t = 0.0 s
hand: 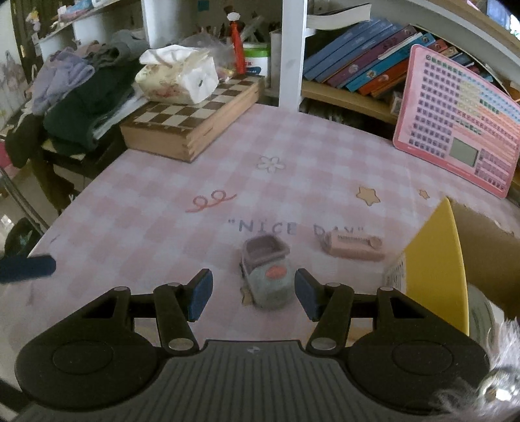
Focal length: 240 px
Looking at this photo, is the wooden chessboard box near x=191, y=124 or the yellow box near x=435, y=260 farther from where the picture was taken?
The wooden chessboard box
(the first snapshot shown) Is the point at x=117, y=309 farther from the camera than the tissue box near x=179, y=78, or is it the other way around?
The tissue box near x=179, y=78
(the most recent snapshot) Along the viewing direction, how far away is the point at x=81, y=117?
35 cm
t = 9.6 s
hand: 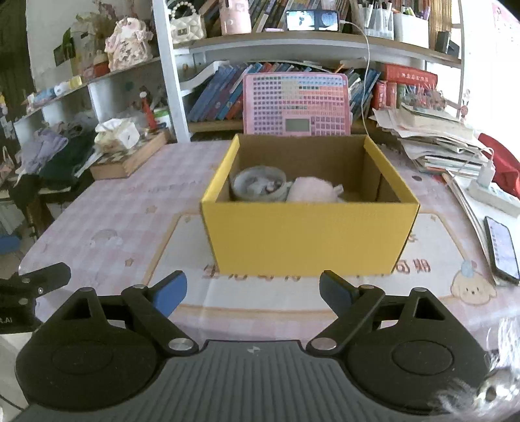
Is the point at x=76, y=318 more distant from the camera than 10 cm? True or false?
False
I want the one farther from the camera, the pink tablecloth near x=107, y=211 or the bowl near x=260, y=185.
The pink tablecloth
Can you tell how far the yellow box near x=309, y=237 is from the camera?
27 cm
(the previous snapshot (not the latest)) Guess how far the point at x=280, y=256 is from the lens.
20 cm
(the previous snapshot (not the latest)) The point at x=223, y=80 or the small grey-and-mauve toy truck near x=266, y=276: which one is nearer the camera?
The small grey-and-mauve toy truck near x=266, y=276
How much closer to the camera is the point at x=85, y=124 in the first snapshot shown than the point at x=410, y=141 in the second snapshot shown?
17 cm
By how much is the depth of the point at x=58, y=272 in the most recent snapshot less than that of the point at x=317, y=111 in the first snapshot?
33 cm
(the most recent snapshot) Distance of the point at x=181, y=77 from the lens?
73 cm
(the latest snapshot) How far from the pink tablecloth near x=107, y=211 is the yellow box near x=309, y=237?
44 cm
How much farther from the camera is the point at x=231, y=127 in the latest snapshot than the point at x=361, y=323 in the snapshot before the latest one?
55 cm
